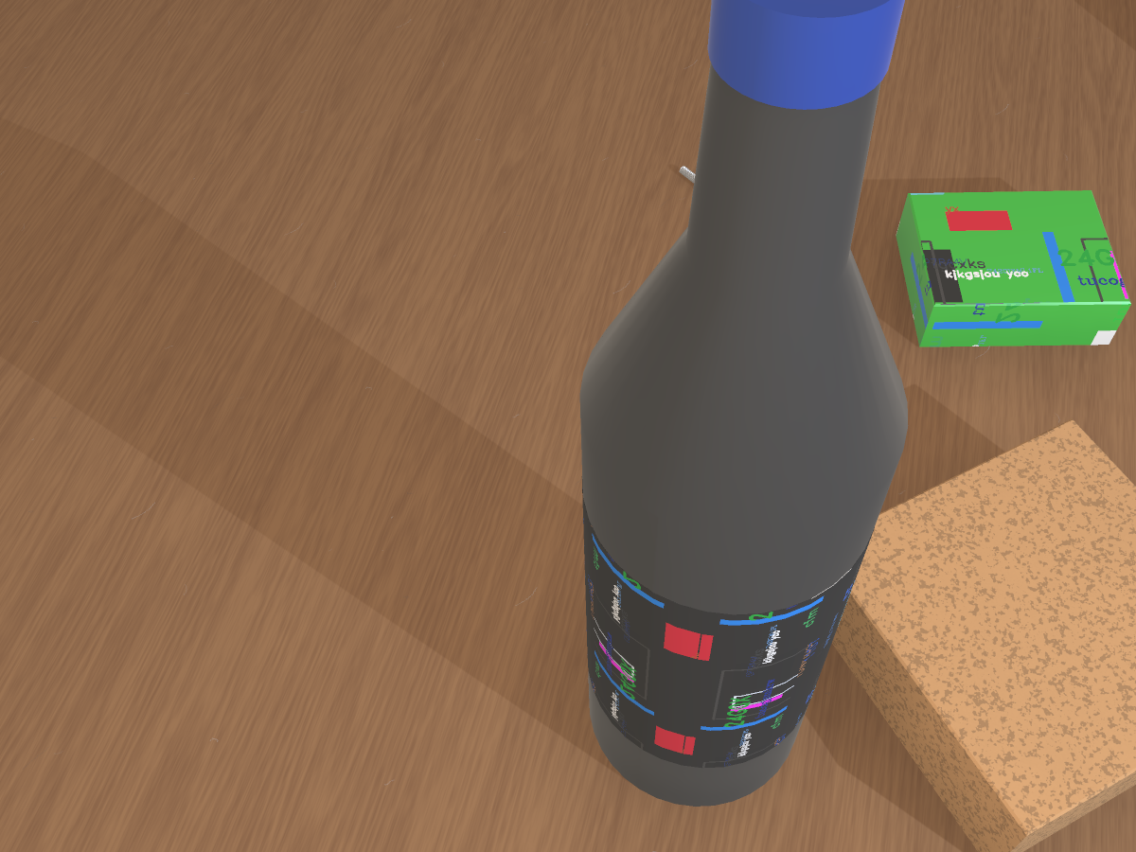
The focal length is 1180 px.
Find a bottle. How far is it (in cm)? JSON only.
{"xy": [742, 417], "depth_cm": 23.9}
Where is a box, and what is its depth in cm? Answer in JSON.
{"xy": [1010, 269], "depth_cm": 50.5}
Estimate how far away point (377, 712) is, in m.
0.43
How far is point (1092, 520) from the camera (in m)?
0.42
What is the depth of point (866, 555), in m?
0.41
